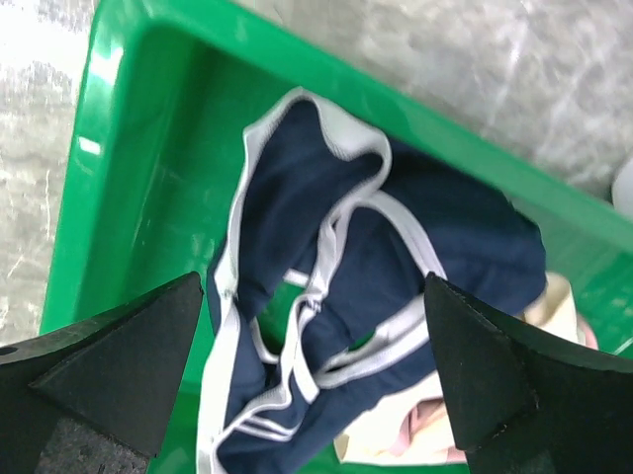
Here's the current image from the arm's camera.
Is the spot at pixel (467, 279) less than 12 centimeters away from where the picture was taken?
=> no
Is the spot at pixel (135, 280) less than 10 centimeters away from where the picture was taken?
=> no
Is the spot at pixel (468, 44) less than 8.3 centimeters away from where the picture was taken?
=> no
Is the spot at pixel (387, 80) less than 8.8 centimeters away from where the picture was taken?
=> no
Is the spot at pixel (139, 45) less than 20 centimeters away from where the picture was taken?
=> yes
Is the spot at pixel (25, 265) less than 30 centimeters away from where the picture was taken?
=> yes
